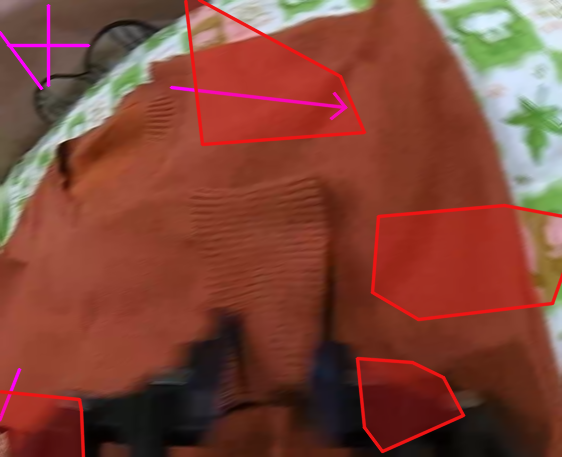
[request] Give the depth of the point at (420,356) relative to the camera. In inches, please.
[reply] 3.6 inches.
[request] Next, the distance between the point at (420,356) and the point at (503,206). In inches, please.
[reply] 2.2 inches.
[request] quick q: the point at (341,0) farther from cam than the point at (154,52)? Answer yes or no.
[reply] No.
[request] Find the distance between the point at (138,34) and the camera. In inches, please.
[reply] 9.3 inches.
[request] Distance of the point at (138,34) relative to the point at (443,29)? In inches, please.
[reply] 10.0 inches.
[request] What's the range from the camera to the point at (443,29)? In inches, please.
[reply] 4.5 inches.
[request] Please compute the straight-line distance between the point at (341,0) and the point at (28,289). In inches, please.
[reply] 13.2 inches.
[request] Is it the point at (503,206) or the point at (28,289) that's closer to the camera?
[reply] The point at (503,206).
